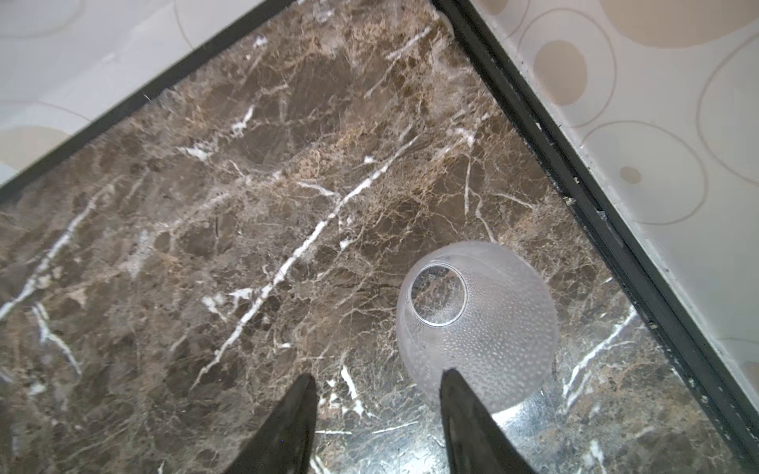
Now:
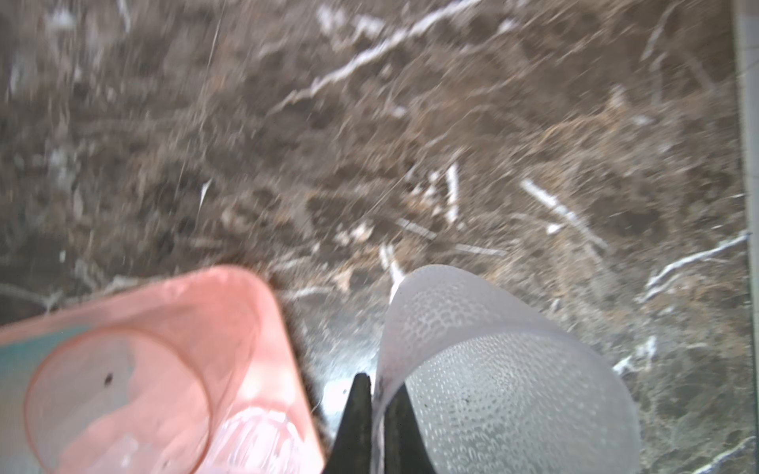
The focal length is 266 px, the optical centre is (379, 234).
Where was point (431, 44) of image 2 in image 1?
[292, 285]
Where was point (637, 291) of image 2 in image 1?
[556, 404]
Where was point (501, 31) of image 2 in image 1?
[341, 250]
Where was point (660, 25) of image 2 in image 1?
[466, 184]
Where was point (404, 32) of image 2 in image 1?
[269, 286]
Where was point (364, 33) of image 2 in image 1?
[240, 302]
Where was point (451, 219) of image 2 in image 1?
[359, 412]
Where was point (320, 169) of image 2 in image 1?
[240, 416]
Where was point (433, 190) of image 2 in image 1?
[335, 394]
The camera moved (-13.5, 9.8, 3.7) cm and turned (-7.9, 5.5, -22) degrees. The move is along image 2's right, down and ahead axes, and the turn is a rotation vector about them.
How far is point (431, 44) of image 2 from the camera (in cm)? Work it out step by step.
Same point in image 1: (292, 285)
Lens distortion: small, but non-square pixels can throw off triangulation
Depth by eye ≈ 18.4 cm
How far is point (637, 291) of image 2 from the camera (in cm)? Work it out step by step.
Same point in image 1: (556, 404)
Lens distortion: small, but non-square pixels can throw off triangulation
Depth by eye ≈ 21.1 cm
